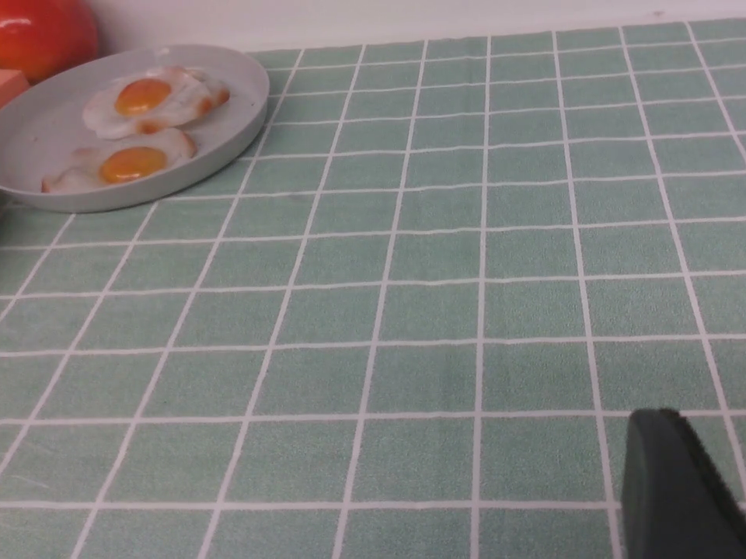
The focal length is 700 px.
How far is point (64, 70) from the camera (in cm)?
52.2
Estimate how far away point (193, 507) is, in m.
0.267
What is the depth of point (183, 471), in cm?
28.0
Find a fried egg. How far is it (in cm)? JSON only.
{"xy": [169, 95], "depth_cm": 49.6}
